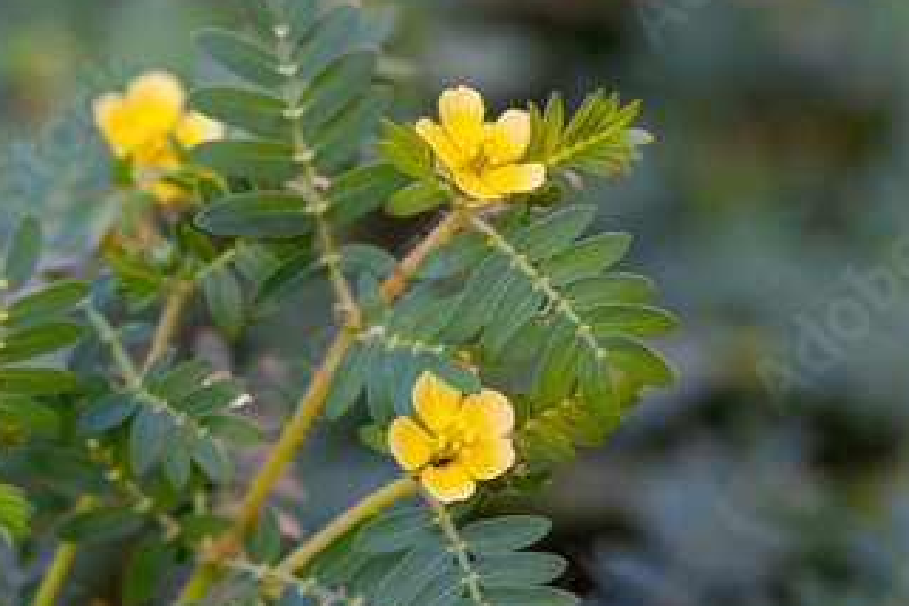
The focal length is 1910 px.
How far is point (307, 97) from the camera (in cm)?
18.9
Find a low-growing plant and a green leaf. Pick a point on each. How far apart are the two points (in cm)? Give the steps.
Low-growing plant: at (196, 471), depth ≈ 18.9 cm
Green leaf: at (259, 216), depth ≈ 18.5 cm
Offset in the image plane ≈ 2.6 cm
Depth offset = 18.9 - 18.5 = 0.4 cm
Straight-line distance = √(offset in the image plane² + depth offset²) = √(2.6² + 0.4²) = 2.6 cm
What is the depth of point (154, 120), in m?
0.203
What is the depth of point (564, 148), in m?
0.179
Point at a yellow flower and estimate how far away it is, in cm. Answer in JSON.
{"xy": [454, 437], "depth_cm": 17.4}
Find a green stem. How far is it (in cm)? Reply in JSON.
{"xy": [304, 423], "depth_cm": 18.5}
